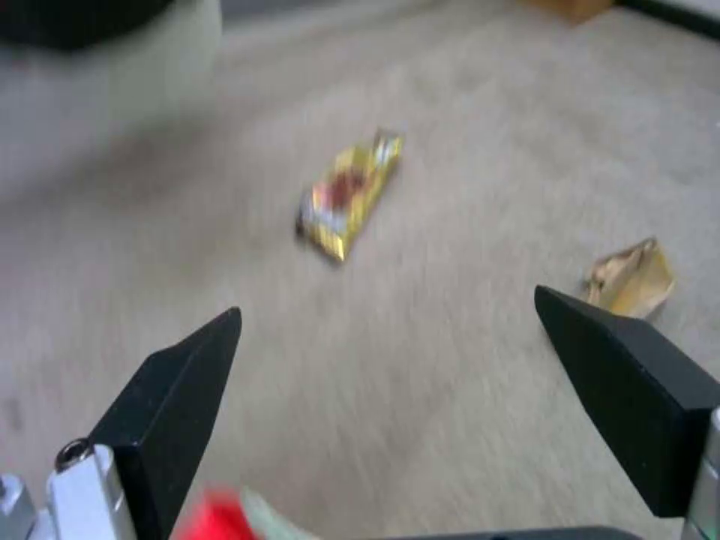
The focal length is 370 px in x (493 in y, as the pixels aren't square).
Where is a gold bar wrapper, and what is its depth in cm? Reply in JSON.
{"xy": [349, 193], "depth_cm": 48.1}
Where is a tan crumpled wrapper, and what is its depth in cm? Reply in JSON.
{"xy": [631, 279], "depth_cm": 40.0}
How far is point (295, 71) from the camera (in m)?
0.709
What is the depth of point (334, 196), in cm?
47.2
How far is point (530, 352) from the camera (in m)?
0.380
